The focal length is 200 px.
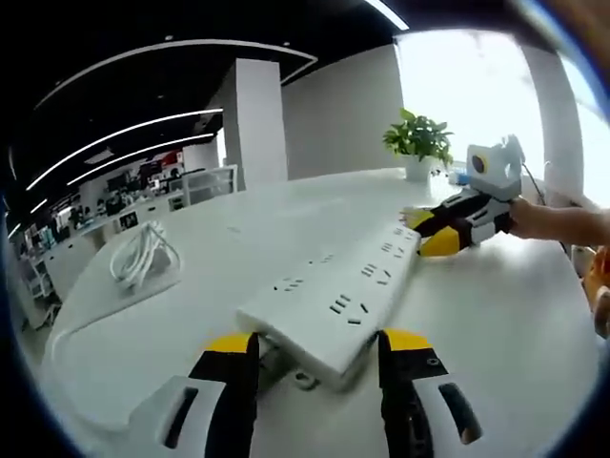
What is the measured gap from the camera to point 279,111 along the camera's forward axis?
2456mm

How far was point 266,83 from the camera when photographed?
2165 mm

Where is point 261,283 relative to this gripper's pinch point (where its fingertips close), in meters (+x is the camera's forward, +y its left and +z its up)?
(0.076, 0.052, 0.007)

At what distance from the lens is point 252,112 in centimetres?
221.7

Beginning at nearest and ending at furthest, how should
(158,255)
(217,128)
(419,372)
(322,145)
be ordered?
(419,372)
(158,255)
(322,145)
(217,128)

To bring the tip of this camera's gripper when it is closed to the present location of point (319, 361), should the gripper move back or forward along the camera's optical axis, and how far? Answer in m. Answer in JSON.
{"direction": "back", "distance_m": 0.039}

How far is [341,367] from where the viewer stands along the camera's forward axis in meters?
0.08

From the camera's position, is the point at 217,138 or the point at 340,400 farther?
the point at 217,138

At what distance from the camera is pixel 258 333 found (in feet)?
0.35

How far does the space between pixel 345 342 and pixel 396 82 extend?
9.017 ft

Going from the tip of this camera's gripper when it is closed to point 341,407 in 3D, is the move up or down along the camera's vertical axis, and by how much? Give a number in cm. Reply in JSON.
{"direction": "down", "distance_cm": 3.9}

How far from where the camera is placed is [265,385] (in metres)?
0.10

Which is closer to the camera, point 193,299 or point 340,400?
point 340,400

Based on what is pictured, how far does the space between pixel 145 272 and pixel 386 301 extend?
28.5 cm

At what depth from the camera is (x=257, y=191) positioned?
2.690 ft

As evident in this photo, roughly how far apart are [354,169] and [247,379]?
9.611 feet

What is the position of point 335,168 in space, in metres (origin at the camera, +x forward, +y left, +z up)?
(2.972, -0.312, 1.122)

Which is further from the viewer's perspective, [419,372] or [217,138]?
[217,138]

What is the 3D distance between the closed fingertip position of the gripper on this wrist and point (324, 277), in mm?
31

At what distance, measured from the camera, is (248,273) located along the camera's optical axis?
0.22 meters

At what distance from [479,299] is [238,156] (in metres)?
2.83

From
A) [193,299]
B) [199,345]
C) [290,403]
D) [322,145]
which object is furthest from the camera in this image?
[322,145]

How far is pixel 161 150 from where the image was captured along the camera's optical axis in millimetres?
4082

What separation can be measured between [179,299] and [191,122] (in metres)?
5.88

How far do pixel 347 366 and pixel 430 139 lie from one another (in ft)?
3.23

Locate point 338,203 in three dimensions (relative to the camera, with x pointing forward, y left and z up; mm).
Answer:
(490, -59, 92)

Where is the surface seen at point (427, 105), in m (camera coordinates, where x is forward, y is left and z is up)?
(1.646, -1.282, 1.543)
